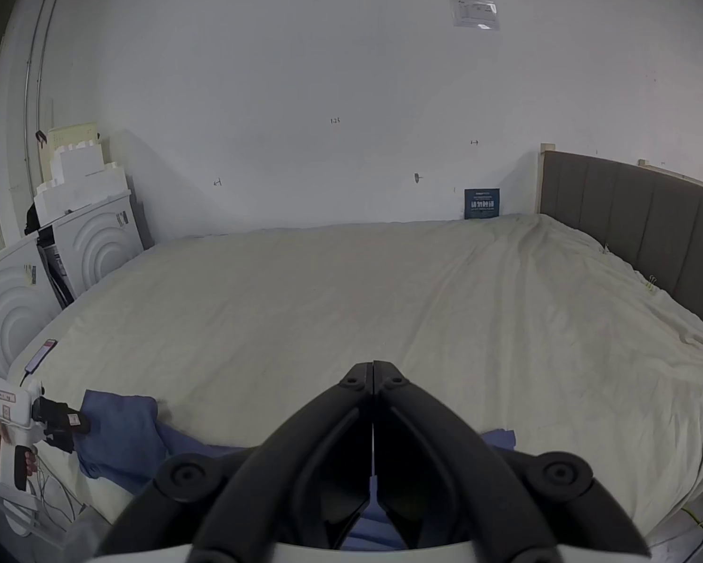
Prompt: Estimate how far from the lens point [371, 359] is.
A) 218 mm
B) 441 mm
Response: B) 441 mm

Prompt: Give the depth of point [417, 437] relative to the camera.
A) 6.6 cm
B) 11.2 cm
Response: A) 6.6 cm

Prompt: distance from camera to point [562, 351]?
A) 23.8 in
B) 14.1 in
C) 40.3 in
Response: B) 14.1 in

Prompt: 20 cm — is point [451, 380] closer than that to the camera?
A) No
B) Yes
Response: A) No

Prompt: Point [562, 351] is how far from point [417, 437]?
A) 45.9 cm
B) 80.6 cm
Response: A) 45.9 cm

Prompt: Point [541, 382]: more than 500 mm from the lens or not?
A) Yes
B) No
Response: B) No

